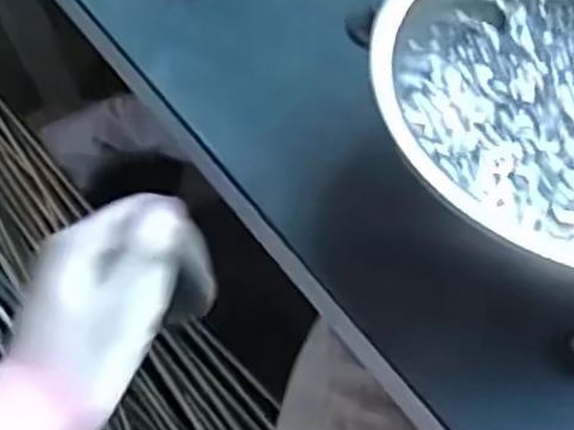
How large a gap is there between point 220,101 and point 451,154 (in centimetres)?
12.4

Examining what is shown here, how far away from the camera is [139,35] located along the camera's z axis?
1.370ft

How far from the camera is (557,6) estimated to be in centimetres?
37.5

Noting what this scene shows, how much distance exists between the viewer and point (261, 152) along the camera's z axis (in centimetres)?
37.2

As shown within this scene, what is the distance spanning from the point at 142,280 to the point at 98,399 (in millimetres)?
51

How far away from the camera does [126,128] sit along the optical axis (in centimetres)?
56.6

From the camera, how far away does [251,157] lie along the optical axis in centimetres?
37.1

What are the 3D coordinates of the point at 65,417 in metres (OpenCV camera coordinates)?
(-0.088, 0.079, 0.322)

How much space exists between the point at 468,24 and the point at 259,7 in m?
0.116

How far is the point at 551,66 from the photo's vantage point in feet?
1.164

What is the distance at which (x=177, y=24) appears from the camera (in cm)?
42.3

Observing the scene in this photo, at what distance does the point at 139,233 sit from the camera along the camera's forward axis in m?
0.340

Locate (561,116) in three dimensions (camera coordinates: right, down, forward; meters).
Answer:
(0.114, -0.042, 0.335)

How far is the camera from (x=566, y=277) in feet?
1.035

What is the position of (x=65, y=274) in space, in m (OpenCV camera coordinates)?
(-0.091, 0.024, 0.330)
